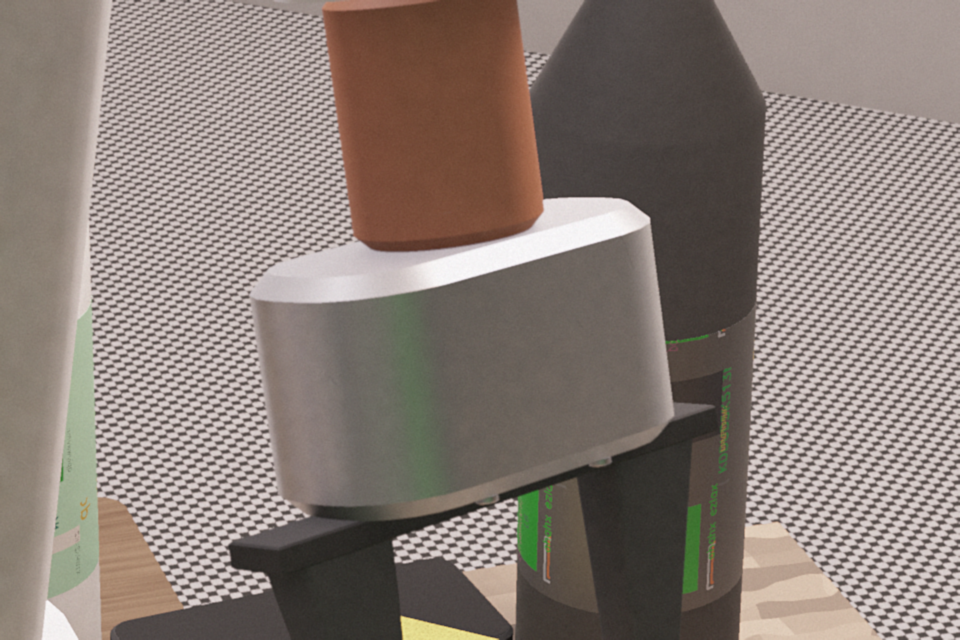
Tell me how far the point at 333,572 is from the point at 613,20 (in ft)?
2.012

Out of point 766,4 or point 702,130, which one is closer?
point 702,130

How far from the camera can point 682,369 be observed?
142.3 cm

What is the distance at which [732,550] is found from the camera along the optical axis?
58.17 inches

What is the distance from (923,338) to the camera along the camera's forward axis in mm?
3387

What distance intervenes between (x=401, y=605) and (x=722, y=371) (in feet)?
0.597

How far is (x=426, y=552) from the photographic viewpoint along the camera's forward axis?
3.021 m

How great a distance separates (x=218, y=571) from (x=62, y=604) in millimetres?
1517

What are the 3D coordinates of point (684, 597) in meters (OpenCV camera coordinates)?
(0.077, 0.105, 1.467)

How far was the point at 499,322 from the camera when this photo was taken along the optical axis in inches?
31.78

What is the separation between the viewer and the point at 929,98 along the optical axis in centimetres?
383.7

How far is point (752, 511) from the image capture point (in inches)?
121.69

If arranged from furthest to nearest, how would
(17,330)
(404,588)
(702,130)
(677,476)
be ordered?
(404,588), (702,130), (17,330), (677,476)

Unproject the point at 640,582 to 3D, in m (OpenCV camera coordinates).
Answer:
(0.036, 0.059, 0.866)

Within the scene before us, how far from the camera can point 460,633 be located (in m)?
1.449

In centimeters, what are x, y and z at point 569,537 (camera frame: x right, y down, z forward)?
(3.4, 8.2, 146.0)

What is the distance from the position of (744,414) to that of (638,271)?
2.058ft

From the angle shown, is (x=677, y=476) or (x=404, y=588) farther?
(x=404, y=588)

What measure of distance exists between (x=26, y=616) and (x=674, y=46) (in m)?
0.394

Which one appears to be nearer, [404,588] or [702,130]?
[702,130]

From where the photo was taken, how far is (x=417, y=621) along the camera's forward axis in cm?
145.7

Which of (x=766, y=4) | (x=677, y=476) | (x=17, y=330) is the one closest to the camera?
(x=677, y=476)

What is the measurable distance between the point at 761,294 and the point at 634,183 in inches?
82.05
